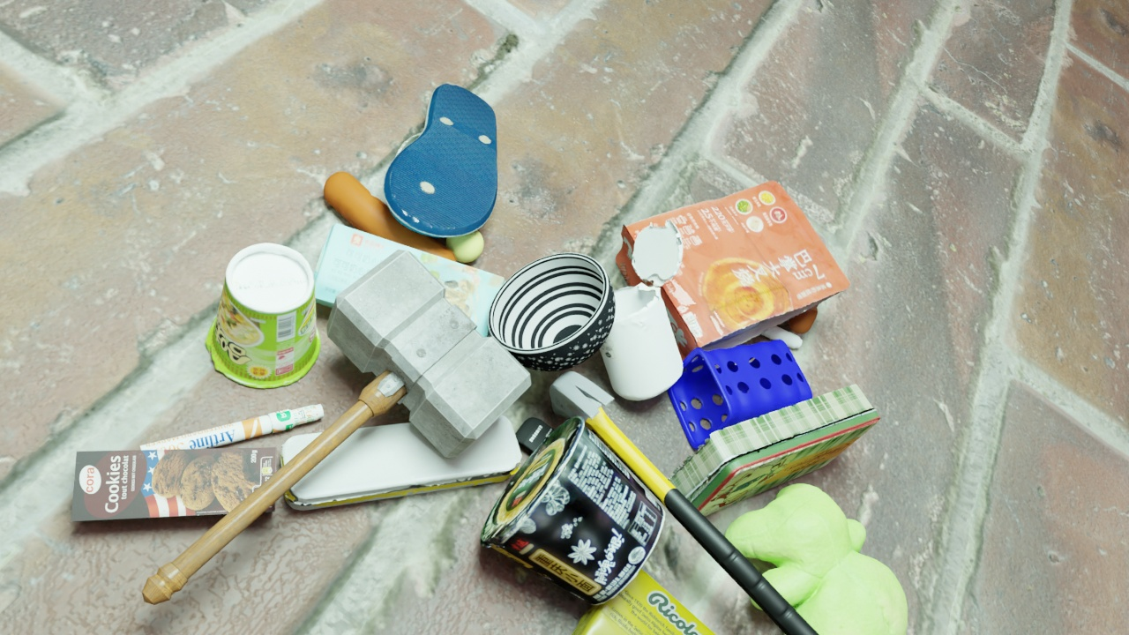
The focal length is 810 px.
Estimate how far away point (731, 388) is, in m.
0.81
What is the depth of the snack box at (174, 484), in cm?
63.6
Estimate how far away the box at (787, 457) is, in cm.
80.9
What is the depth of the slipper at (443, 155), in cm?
90.2
